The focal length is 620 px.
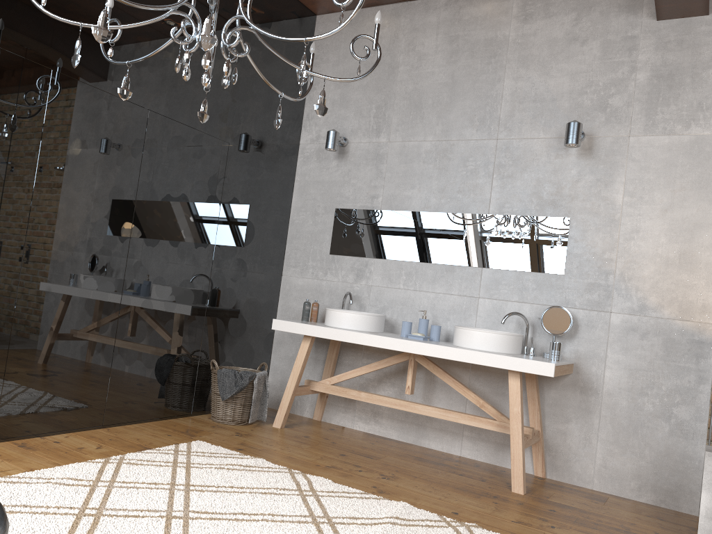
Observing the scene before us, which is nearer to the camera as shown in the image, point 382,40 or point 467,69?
point 467,69

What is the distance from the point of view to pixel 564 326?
154 inches

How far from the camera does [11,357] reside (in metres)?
3.26

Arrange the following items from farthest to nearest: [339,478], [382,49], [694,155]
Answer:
[382,49]
[694,155]
[339,478]

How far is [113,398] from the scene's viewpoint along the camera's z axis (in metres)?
3.83

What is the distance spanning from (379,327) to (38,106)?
2.50m

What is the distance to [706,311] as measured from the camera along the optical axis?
3612 mm

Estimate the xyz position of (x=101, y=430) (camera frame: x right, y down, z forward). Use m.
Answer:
(-1.54, 0.99, 3.75)

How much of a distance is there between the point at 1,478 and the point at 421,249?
296 centimetres

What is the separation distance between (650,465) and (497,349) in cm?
112

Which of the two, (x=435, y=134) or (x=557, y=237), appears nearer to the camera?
(x=557, y=237)

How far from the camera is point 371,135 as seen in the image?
4.90 m

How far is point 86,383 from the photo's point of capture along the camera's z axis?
3661 millimetres

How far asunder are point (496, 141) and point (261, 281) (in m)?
2.11

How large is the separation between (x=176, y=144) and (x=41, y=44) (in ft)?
3.39

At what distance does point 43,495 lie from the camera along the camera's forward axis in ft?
8.43

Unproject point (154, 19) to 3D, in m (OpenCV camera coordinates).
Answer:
(-0.85, -1.04, 2.59)

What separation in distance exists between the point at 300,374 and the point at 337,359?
49 cm

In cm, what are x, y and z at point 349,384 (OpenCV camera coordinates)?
(-5, 90, 476)

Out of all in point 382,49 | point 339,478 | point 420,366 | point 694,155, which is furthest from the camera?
point 382,49

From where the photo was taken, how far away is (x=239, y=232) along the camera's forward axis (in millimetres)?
4699

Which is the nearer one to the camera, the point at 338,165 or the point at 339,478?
the point at 339,478

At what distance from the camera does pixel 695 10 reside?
3.76 metres
